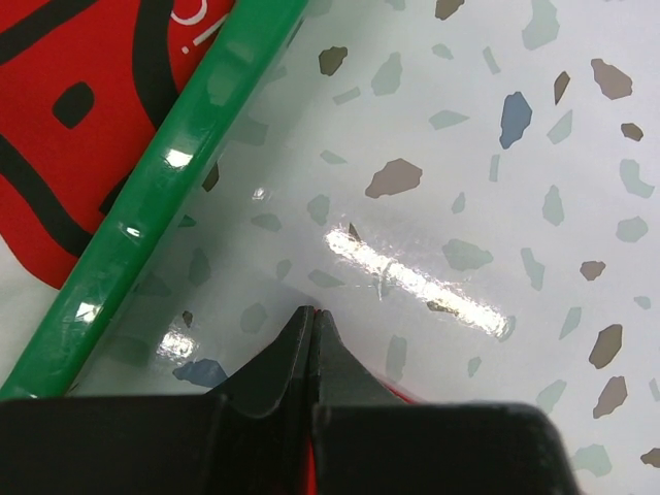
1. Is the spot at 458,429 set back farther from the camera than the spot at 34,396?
no
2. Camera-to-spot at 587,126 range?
15.9 centimetres
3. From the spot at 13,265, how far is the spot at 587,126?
19.6 centimetres
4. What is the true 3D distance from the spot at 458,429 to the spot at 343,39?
14.7 centimetres
